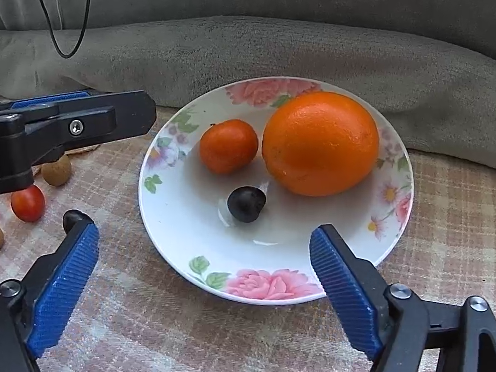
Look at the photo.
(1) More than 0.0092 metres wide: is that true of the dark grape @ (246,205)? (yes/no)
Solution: yes
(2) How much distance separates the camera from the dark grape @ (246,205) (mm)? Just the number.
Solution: 188
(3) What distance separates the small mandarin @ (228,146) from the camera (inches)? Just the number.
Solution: 8.0
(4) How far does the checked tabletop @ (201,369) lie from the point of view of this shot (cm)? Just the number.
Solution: 14.0
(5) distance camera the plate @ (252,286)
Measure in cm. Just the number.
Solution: 14.4
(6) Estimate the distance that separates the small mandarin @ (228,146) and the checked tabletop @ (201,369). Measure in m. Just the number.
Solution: 0.141
